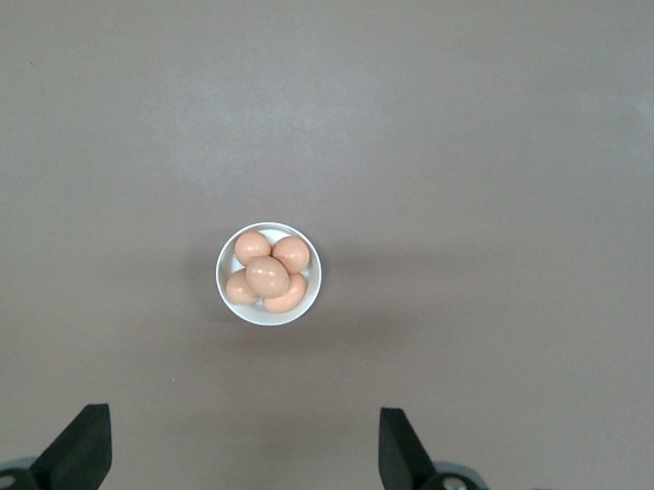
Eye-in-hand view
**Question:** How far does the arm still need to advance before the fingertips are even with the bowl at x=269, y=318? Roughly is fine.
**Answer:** 0.37 m.

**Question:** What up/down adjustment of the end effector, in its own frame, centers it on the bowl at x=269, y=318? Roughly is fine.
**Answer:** 0.06 m down.

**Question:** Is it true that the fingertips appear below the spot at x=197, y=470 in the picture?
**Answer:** No.

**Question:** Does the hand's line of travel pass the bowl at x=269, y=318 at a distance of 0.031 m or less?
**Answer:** No

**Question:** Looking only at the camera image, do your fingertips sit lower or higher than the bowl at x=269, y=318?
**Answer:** Lower.

